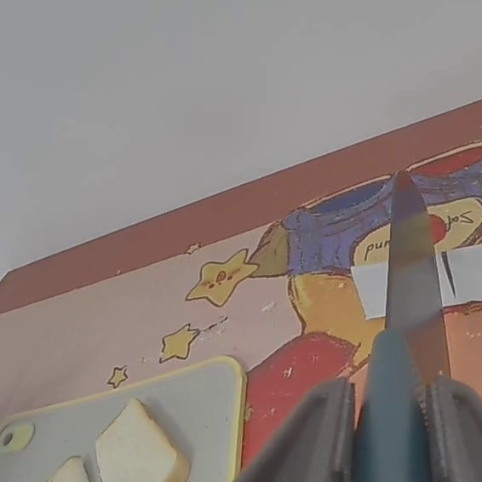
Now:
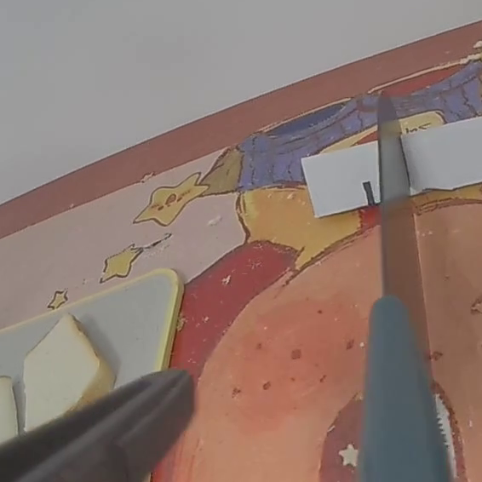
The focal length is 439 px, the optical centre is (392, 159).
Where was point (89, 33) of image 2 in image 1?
out of view
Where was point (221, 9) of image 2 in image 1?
out of view
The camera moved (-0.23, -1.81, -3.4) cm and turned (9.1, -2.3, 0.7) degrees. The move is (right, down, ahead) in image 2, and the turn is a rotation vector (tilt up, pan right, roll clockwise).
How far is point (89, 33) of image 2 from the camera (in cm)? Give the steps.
Same point in image 1: out of view, so can't triangulate
Estimated depth: about 43.3 cm
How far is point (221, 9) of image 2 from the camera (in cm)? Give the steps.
Same point in image 1: out of view, so can't triangulate
Estimated depth: about 42.9 cm
